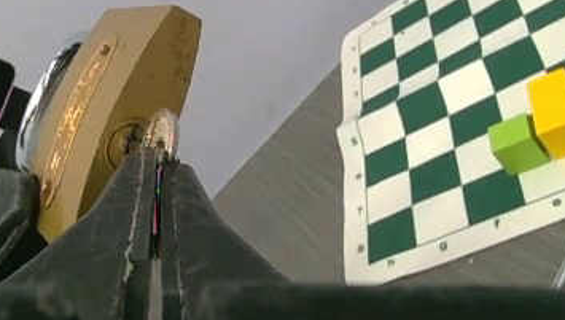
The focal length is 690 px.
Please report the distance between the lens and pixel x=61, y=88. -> Roughly 0.188 m from the viewpoint.
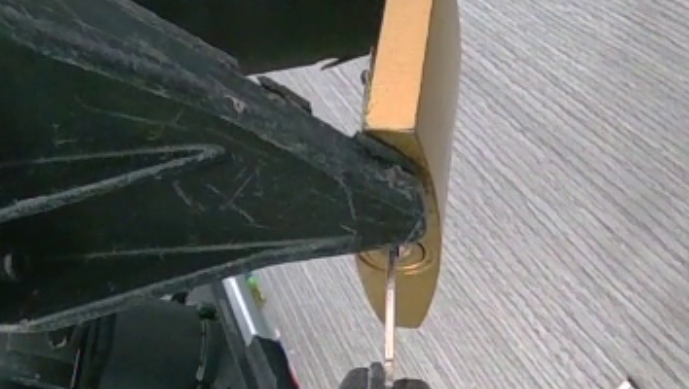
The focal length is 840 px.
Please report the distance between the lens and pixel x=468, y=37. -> Roughly 0.356 m from the viewpoint.
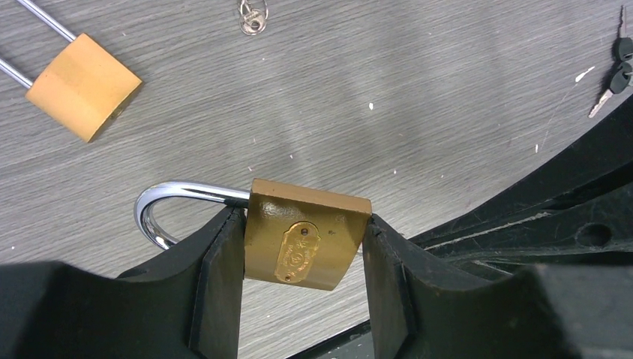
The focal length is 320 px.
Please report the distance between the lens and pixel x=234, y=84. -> Roughly 0.247 m from the viewpoint.
